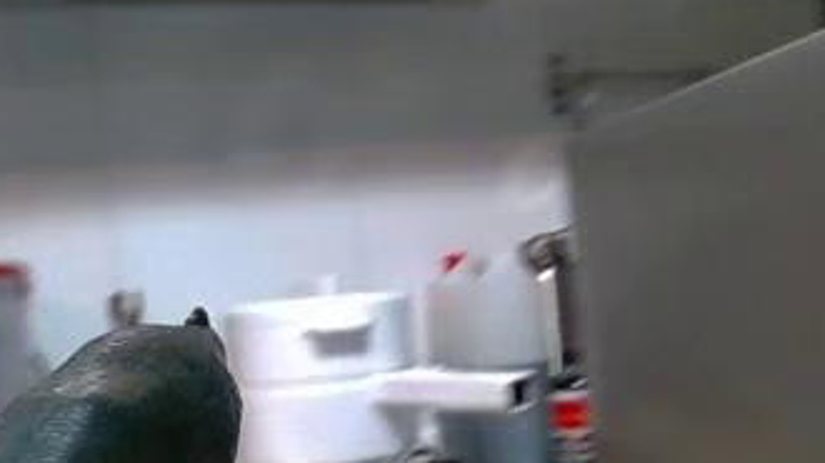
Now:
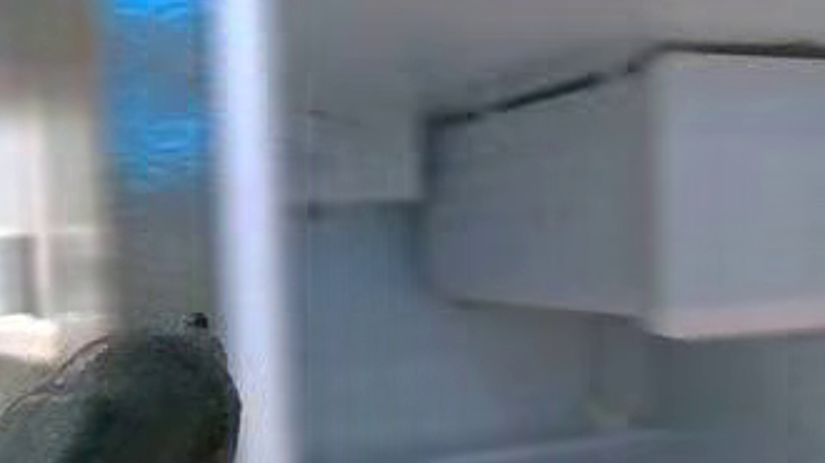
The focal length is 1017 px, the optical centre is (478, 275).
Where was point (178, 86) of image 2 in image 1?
out of view
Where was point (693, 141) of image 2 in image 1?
out of view
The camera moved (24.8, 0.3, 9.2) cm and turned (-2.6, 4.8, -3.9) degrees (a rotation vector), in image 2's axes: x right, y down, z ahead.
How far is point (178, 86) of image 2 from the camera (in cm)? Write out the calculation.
Match in image 1: out of view, so can't triangulate
Estimated depth: about 20.4 cm
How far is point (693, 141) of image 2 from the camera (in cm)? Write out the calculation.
Match in image 1: out of view, so can't triangulate
Estimated depth: about 37.4 cm
